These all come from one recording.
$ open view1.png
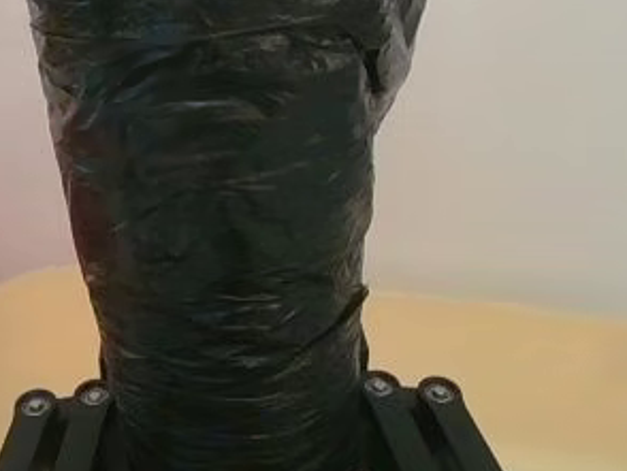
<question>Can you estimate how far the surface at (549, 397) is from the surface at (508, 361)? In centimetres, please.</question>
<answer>2.5 centimetres.</answer>
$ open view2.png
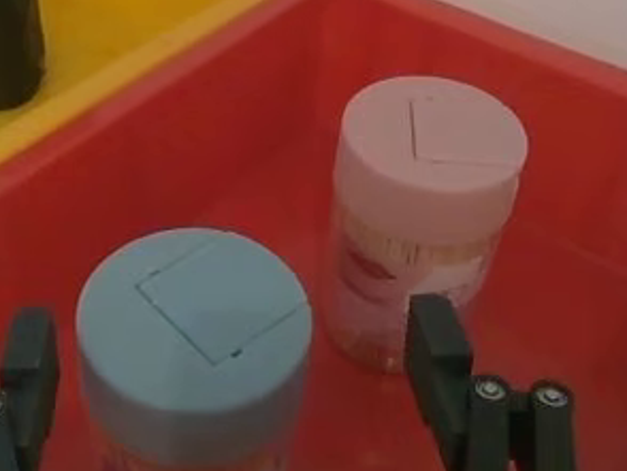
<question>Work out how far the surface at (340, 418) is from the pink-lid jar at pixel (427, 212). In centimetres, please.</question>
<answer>7.5 centimetres.</answer>
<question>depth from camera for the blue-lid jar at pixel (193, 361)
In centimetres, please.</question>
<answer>16.9 centimetres.</answer>
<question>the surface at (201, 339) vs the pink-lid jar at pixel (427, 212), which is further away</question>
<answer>The pink-lid jar at pixel (427, 212).</answer>
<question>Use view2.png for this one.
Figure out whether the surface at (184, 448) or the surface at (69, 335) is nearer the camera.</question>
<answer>The surface at (184, 448).</answer>
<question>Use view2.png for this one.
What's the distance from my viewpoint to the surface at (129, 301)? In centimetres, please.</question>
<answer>17.7 centimetres.</answer>
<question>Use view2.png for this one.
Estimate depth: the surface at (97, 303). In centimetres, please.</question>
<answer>17.5 centimetres.</answer>
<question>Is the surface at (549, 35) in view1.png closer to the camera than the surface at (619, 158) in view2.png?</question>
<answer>Nope.</answer>
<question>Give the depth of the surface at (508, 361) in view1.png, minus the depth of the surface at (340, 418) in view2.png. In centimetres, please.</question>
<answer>14.9 centimetres.</answer>
